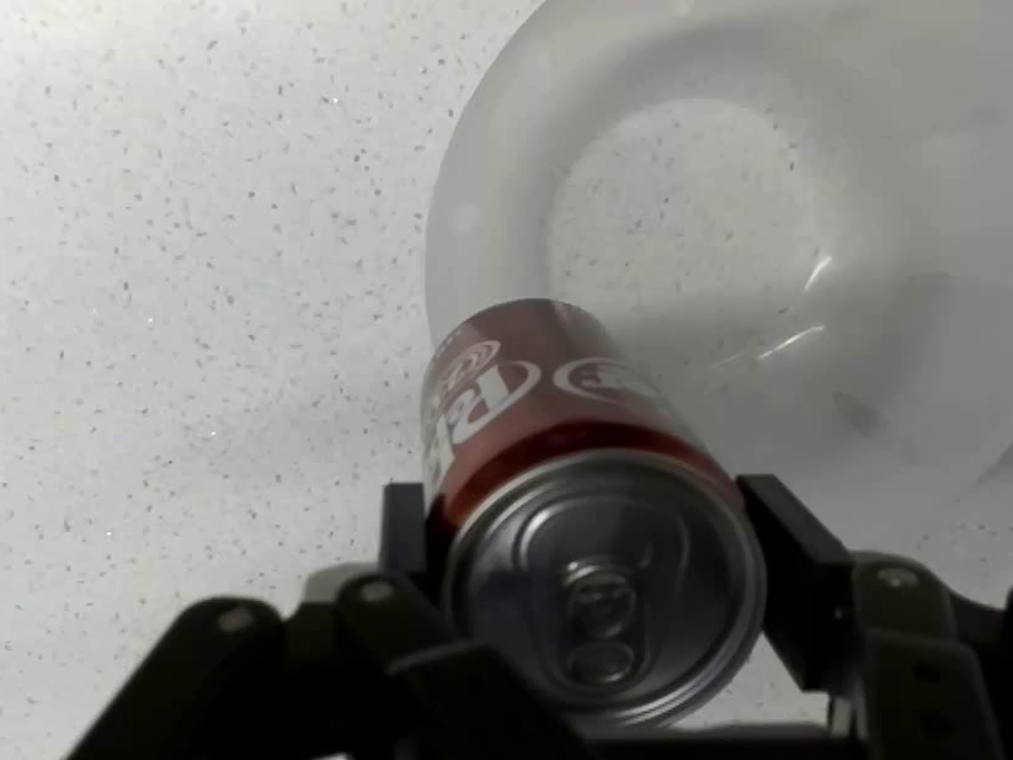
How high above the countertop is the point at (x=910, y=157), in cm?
3.3 centimetres
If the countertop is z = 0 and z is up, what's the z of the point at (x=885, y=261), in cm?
1.8 centimetres
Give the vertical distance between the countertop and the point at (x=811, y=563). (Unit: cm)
23.1 centimetres
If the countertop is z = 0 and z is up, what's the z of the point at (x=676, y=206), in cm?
0.0 centimetres
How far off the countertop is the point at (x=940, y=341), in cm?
4.8 centimetres
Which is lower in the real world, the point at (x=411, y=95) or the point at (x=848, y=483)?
the point at (x=411, y=95)
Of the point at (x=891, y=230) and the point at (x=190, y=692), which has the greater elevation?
the point at (x=190, y=692)
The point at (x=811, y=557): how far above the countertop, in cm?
23.0 centimetres
